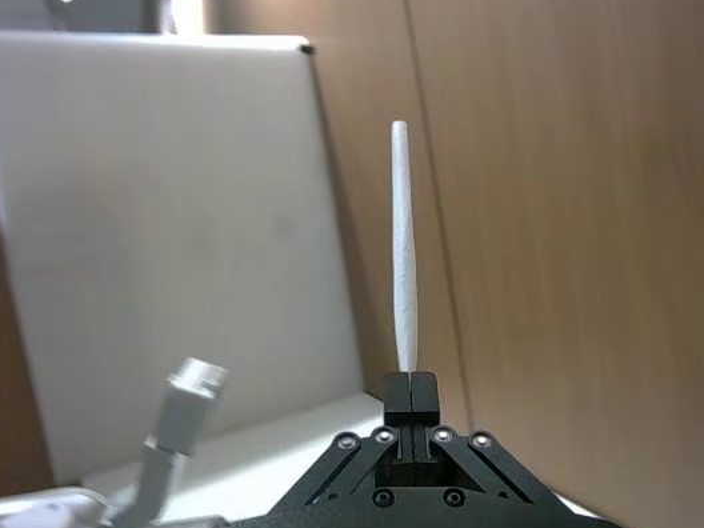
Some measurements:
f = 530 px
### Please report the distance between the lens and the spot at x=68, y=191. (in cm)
Approximately 70.4 centimetres

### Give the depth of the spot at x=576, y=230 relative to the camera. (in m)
Approximately 0.424 metres

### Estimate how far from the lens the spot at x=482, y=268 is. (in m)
Approximately 0.546 metres

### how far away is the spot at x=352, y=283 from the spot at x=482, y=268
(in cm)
Approximately 32.3 centimetres

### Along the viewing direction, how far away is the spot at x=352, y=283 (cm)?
Approximately 83.8 centimetres

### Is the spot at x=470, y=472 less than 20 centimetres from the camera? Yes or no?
Yes

